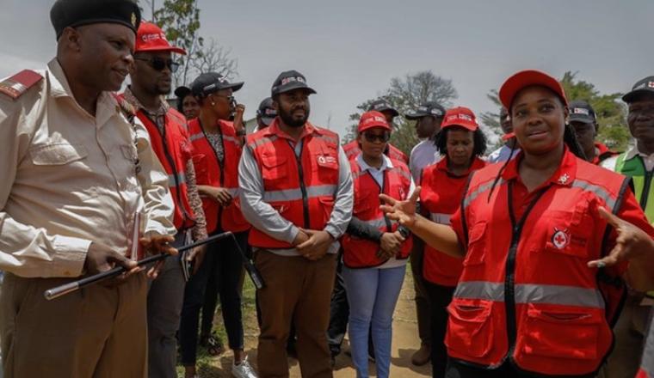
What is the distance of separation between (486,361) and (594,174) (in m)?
0.96

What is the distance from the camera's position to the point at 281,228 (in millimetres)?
3520

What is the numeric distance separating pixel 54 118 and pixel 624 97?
3364 millimetres

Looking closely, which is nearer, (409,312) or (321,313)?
(321,313)

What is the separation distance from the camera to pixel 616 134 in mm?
18969

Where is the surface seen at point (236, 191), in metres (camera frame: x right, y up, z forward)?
(-0.84, -0.02, 4.49)

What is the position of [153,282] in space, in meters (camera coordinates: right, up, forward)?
(-1.13, -0.61, 3.16)

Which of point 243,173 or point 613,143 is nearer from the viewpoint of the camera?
point 243,173

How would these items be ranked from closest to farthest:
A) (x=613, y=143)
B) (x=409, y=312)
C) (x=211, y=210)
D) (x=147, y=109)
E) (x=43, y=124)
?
(x=43, y=124) < (x=147, y=109) < (x=211, y=210) < (x=409, y=312) < (x=613, y=143)

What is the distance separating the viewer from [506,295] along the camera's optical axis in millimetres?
2137

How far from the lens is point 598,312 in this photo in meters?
2.03

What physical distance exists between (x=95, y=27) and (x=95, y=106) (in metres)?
0.37

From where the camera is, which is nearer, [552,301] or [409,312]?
[552,301]

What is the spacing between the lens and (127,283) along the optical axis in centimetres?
220

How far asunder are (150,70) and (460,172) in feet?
8.23

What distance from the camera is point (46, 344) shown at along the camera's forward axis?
1918 millimetres

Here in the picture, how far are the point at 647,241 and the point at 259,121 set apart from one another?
15.6ft

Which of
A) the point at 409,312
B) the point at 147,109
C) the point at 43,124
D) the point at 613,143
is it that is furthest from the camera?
the point at 613,143

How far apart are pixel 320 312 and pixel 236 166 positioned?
1.66 meters

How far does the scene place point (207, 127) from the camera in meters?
4.52

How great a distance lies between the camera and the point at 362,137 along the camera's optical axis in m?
4.24

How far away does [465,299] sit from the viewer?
2.29m

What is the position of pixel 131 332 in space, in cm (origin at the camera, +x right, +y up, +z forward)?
(-92, -68, 227)
